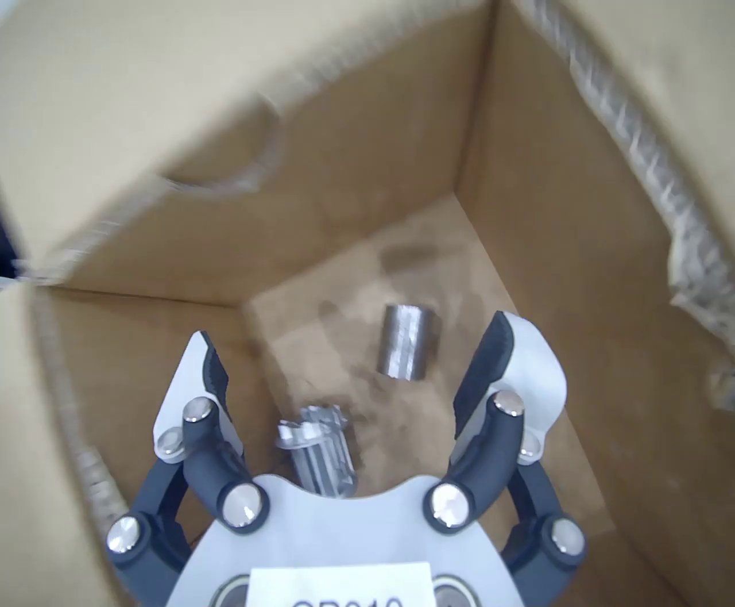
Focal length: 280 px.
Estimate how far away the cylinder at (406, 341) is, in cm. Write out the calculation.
True size ≈ 5.3 cm
Opposite edges: (401, 379), (412, 305)
Size in the image = √((412 - 401)² + (379 - 305)²) = 75 px
Depth = focal length · true size / size in the image = 280 · 5.3 / 75 = 19.8 cm
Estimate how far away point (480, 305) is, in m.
0.228
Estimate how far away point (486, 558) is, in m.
0.061
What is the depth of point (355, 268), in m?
0.252
